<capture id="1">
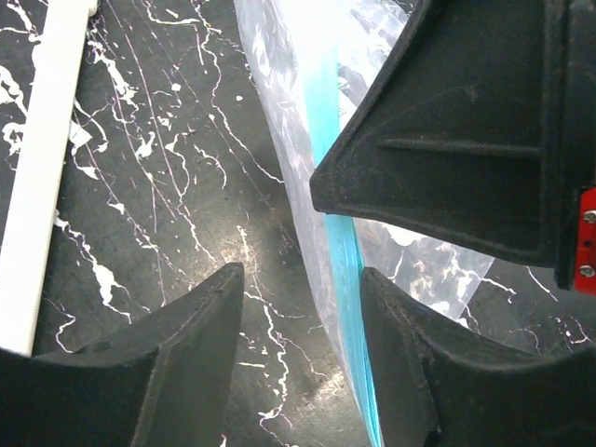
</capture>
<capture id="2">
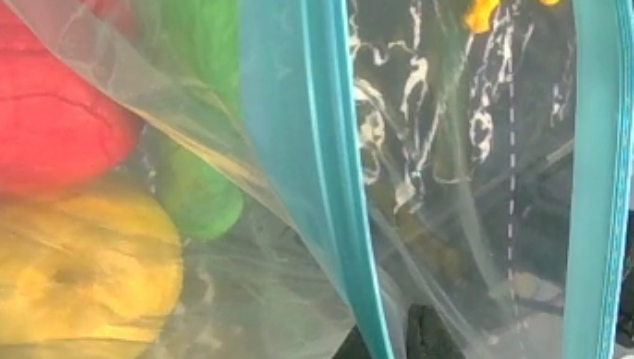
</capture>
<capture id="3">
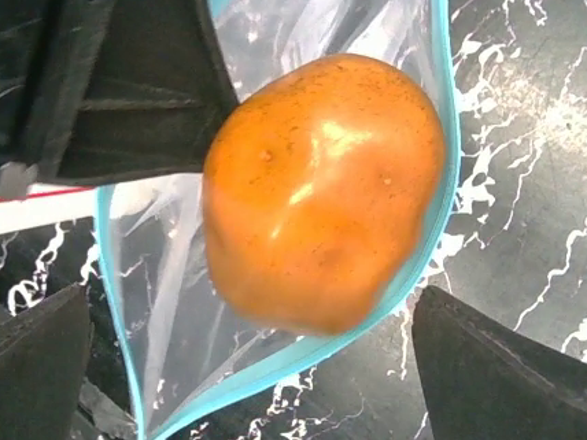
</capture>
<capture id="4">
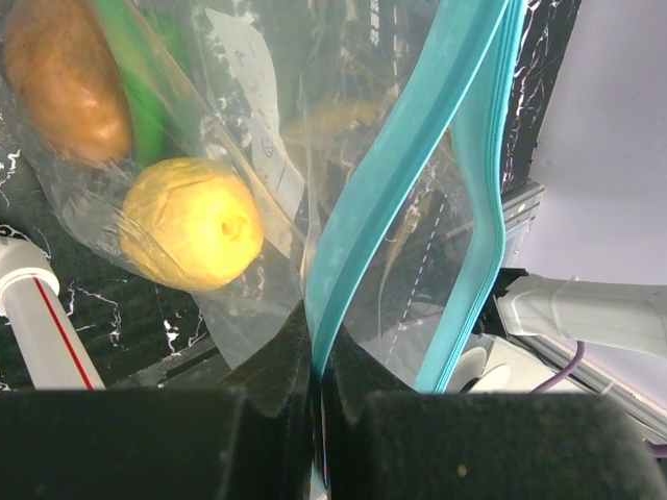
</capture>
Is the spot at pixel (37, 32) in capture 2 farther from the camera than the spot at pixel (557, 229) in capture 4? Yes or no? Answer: no
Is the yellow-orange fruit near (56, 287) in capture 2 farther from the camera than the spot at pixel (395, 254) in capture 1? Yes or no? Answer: no
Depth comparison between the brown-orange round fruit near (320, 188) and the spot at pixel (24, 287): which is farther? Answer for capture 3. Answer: the spot at pixel (24, 287)
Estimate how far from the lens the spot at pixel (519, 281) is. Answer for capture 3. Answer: 13.6 inches
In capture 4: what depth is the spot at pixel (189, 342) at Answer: 16.7 inches
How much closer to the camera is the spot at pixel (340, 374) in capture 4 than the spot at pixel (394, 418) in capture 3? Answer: 11.5 inches
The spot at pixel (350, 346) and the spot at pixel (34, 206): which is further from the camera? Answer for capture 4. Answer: the spot at pixel (34, 206)
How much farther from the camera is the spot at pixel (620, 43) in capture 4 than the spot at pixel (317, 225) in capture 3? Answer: 17.8 inches
